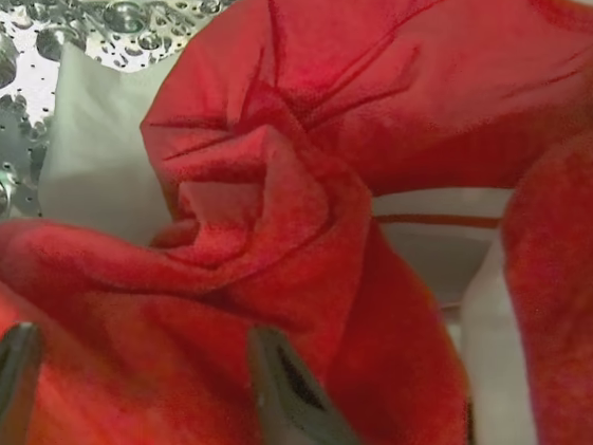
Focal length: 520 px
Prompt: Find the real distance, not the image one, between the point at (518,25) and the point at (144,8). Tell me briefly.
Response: The distance is about 194 mm.

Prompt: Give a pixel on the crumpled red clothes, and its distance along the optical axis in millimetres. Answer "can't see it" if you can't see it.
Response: (346,52), 209 mm

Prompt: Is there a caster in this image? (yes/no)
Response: No.

